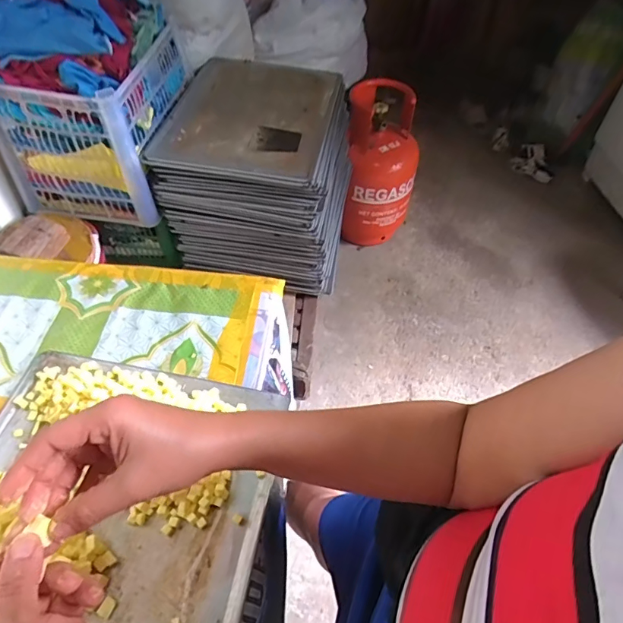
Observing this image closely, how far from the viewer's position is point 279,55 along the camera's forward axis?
4.299 ft

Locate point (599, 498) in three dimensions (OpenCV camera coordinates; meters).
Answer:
(0.149, 0.096, 0.233)

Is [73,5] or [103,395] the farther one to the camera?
[73,5]

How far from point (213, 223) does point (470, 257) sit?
125.5 centimetres

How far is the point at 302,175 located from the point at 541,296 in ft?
4.116

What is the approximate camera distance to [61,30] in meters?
0.754

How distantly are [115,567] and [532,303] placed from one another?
160.2cm

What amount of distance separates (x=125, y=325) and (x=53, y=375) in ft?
0.342

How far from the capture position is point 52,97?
0.746 m

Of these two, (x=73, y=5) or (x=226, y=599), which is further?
(x=73, y=5)

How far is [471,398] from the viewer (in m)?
1.409

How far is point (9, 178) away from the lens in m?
0.905

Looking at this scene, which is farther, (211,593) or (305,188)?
(305,188)

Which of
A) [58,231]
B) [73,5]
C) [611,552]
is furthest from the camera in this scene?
[58,231]

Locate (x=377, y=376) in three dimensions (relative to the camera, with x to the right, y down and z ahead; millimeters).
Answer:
(213, 208, 1442)

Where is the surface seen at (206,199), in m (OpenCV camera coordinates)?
(-0.206, -0.220, 0.882)

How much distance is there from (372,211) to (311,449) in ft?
4.534

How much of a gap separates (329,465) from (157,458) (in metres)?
0.127

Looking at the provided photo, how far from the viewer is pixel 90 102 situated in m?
0.736

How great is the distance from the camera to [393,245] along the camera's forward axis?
1795 mm

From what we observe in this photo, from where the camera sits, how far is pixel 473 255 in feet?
6.077

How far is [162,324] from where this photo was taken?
61.0 cm

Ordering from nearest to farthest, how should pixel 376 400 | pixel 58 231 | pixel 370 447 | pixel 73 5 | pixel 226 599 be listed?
1. pixel 370 447
2. pixel 226 599
3. pixel 73 5
4. pixel 58 231
5. pixel 376 400
